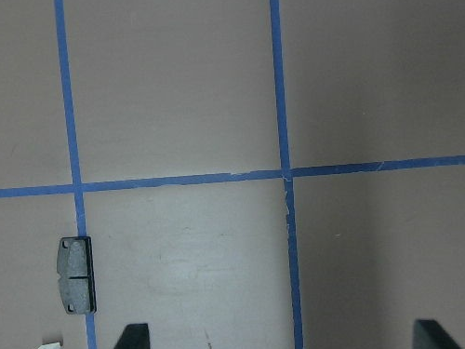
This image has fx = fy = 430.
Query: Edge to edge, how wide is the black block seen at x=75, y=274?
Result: The black block seen at x=75, y=274 is approximately 0.040 m in width.
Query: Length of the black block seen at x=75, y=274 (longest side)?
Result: The real-world length of the black block seen at x=75, y=274 comes to approximately 0.089 m.
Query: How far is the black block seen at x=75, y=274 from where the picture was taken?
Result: The distance between the lens and the black block seen at x=75, y=274 is 0.491 m.
